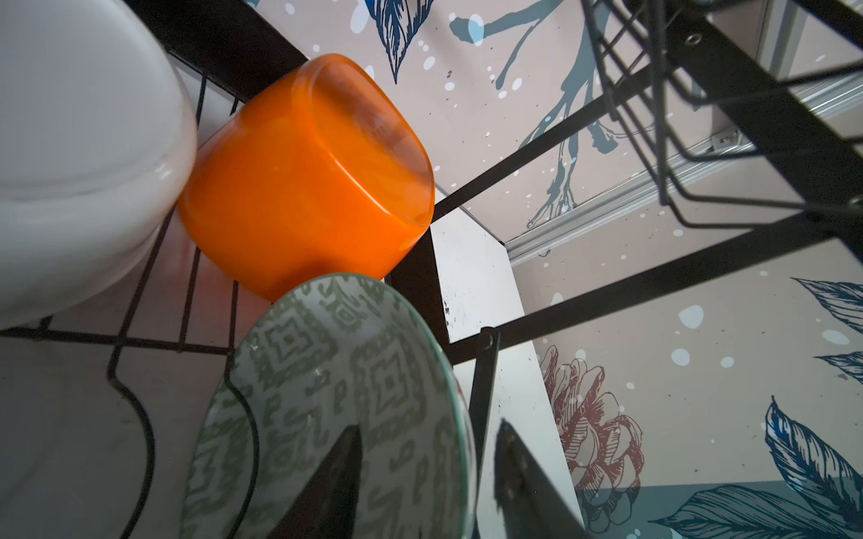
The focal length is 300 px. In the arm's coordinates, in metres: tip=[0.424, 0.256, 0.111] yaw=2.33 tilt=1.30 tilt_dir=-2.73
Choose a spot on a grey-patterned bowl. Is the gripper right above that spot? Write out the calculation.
Grey-patterned bowl: pixel (304, 365)
Where the gripper would land: (300, 461)
Error right in the picture ≈ -0.014 m
Error up in the picture ≈ 0.031 m
Picture right, in the arm's axes = (cos(yaw), sin(yaw)) = (cos(2.33), sin(2.33)) = (-0.688, 0.725)
Picture up, in the arm's axes = (-sin(yaw), cos(yaw)) = (-0.725, -0.688)
Move = error right * picture right + error up * picture up = -0.014 * (-0.688, 0.725) + 0.031 * (-0.725, -0.688) = (-0.013, -0.031) m
Goal = tip + move = (0.424, 0.256) + (-0.013, -0.031) = (0.411, 0.225) m
Length of the move = sqrt((-0.013)^2 + (-0.031)^2) = 0.034 m
Lined up (within 0.02 m)? 0.034 >= 0.02, so no
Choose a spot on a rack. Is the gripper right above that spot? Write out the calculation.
Rack: pixel (214, 34)
Where the gripper would land: (300, 461)
Error right in the picture ≈ -0.110 m
Error up in the picture ≈ 0.175 m
Picture right, in the arm's axes = (cos(yaw), sin(yaw)) = (cos(2.33), sin(2.33)) = (-0.688, 0.725)
Picture up, in the arm's axes = (-sin(yaw), cos(yaw)) = (-0.725, -0.688)
Move = error right * picture right + error up * picture up = -0.110 * (-0.688, 0.725) + 0.175 * (-0.725, -0.688) = (-0.051, -0.200) m
Goal = tip + move = (0.424, 0.256) + (-0.051, -0.200) = (0.373, 0.056) m
Length of the move = sqrt((-0.051)^2 + (-0.200)^2) = 0.206 m
Lined up (within 0.02 m)? 0.206 >= 0.02, so no
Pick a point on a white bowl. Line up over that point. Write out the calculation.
White bowl: pixel (97, 118)
Where the gripper would land: (300, 461)
Error right in the picture ≈ -0.105 m
Error up in the picture ≈ 0.061 m
Picture right, in the arm's axes = (cos(yaw), sin(yaw)) = (cos(2.33), sin(2.33)) = (-0.688, 0.725)
Picture up, in the arm's axes = (-sin(yaw), cos(yaw)) = (-0.725, -0.688)
Move = error right * picture right + error up * picture up = -0.105 * (-0.688, 0.725) + 0.061 * (-0.725, -0.688) = (0.028, -0.118) m
Goal = tip + move = (0.424, 0.256) + (0.028, -0.118) = (0.452, 0.138) m
Length of the move = sqrt(0.028^2 + (-0.118)^2) = 0.121 m
Lined up before the move (within 0.02 m)? 0.121 >= 0.02, so no
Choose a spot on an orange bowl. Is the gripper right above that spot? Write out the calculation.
Orange bowl: pixel (307, 199)
Where the gripper would land: (300, 461)
Error right in the picture ≈ -0.049 m (as if seen from straight overhead; perspective puts the point's pixel right of the landing spot)
Error up in the picture ≈ 0.078 m
Picture right, in the arm's axes = (cos(yaw), sin(yaw)) = (cos(2.33), sin(2.33)) = (-0.688, 0.725)
Picture up, in the arm's axes = (-sin(yaw), cos(yaw)) = (-0.725, -0.688)
Move = error right * picture right + error up * picture up = -0.049 * (-0.688, 0.725) + 0.078 * (-0.725, -0.688) = (-0.023, -0.089) m
Goal = tip + move = (0.424, 0.256) + (-0.023, -0.089) = (0.401, 0.167) m
Length of the move = sqrt((-0.023)^2 + (-0.089)^2) = 0.092 m
Lined up (within 0.02 m)? 0.092 >= 0.02, so no
